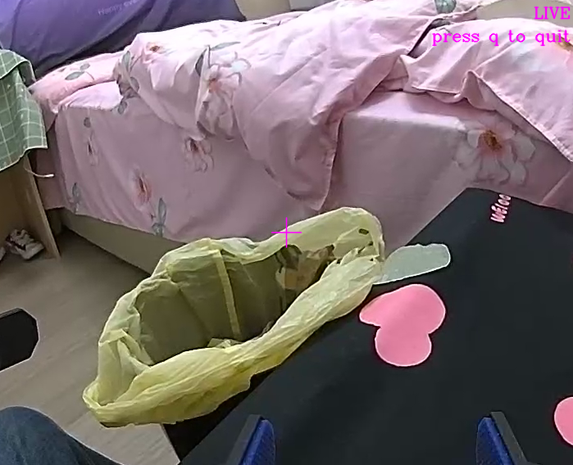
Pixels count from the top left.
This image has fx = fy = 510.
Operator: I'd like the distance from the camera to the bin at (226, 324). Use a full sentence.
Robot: From the look of it, the bin at (226, 324) is 0.560 meters from the camera.
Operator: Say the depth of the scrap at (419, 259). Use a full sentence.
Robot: The camera is separated from the scrap at (419, 259) by 0.419 meters.
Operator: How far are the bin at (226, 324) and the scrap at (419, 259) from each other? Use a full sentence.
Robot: The bin at (226, 324) and the scrap at (419, 259) are 0.242 meters apart.
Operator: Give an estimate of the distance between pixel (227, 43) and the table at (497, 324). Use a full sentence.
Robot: Measured in 3D, the distance from pixel (227, 43) to the table at (497, 324) is 0.633 meters.
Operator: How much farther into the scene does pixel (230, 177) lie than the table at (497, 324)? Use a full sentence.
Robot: Pixel (230, 177) is farther from the camera than the table at (497, 324) by 0.602 meters.
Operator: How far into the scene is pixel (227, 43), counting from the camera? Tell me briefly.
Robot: Pixel (227, 43) has a depth from the camera of 0.788 meters.
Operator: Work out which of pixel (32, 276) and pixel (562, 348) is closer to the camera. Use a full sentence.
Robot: In this photo, of pixel (32, 276) and pixel (562, 348), the one closer to the camera is pixel (562, 348).
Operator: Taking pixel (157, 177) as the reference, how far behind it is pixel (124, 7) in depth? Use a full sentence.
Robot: Measured from the camera, pixel (124, 7) sits behind pixel (157, 177) by 0.734 meters.
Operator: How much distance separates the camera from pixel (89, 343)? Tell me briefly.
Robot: Looking through the camera, pixel (89, 343) is about 1.288 meters away.
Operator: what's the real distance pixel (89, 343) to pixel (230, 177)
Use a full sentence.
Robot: The direct distance between pixel (89, 343) and pixel (230, 177) works out to 0.674 meters.
